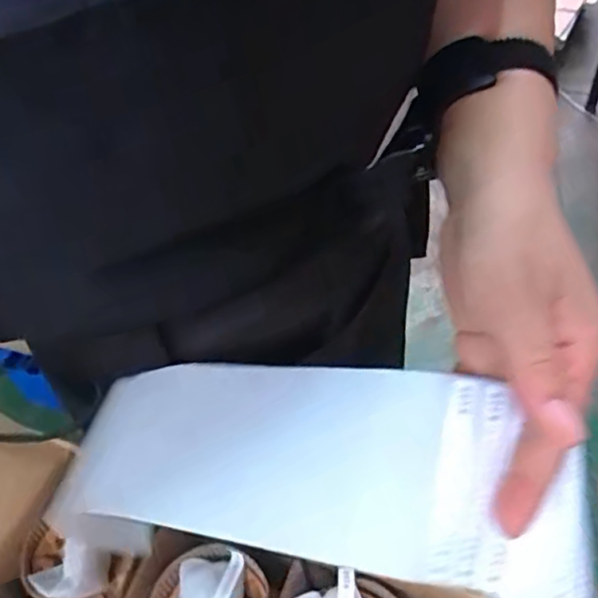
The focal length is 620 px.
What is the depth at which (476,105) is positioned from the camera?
297mm

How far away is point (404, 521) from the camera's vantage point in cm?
24.4

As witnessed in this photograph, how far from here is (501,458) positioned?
25.7 centimetres

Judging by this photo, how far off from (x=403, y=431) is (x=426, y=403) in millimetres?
15

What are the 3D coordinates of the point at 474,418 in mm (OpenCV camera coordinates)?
(74, 51, 260)

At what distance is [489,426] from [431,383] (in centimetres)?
2.9

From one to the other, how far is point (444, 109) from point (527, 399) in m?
0.157

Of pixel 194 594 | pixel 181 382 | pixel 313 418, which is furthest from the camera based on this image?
pixel 194 594

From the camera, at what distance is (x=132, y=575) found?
427mm

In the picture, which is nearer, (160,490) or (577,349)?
(577,349)

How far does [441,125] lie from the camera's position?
0.314 m

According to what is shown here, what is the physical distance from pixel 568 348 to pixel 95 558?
345 mm

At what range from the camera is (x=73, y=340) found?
0.410 metres

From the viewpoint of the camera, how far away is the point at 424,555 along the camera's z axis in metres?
0.240

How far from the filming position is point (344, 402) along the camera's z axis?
275 mm

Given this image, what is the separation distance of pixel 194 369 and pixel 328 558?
0.123m

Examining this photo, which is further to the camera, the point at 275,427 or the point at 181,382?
the point at 181,382

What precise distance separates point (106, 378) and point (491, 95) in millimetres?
298

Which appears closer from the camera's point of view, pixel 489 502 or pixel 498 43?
pixel 489 502

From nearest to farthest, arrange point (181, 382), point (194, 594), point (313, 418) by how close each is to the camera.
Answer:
1. point (313, 418)
2. point (181, 382)
3. point (194, 594)

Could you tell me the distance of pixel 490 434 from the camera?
25.9 cm

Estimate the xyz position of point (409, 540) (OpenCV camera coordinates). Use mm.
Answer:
(43, 94, 241)

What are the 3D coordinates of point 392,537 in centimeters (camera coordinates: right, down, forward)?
(3.7, 9.3, 24.2)
